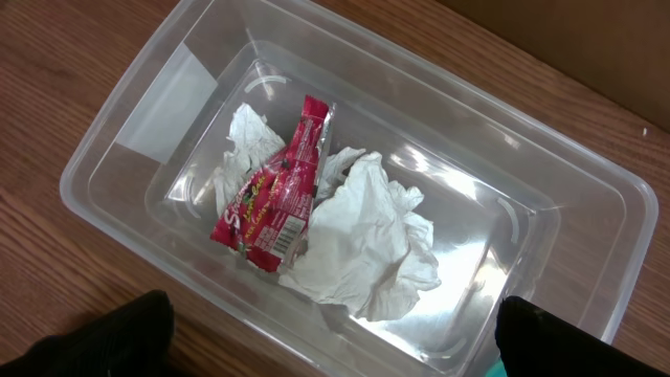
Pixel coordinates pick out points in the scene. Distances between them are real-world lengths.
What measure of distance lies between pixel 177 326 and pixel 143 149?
15.1 centimetres

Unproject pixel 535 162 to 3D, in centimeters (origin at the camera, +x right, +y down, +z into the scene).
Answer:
(13.8, -1.8, 23.3)

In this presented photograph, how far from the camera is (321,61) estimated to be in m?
0.269

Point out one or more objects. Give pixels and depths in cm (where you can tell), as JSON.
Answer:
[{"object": "red wrapper", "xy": [274, 194], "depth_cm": 26.7}, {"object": "clear plastic bin", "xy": [137, 136]}]

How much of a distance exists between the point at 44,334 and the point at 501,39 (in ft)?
1.603

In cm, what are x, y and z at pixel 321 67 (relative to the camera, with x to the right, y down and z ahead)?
(-1.2, -10.1, 28.3)

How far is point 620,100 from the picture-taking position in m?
0.310

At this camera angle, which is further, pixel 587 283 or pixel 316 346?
pixel 316 346

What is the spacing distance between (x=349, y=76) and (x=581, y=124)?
22.3 cm

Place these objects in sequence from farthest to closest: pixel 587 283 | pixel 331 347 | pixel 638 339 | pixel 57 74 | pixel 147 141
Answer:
1. pixel 57 74
2. pixel 638 339
3. pixel 331 347
4. pixel 147 141
5. pixel 587 283

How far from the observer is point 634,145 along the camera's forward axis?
0.310 metres

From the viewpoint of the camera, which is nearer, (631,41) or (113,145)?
(113,145)

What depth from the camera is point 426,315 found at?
0.924ft

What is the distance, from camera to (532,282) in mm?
283

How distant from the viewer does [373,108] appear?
0.299 m

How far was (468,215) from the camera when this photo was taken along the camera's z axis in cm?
29.5

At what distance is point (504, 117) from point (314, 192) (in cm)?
14.0

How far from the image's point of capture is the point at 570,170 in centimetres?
21.6
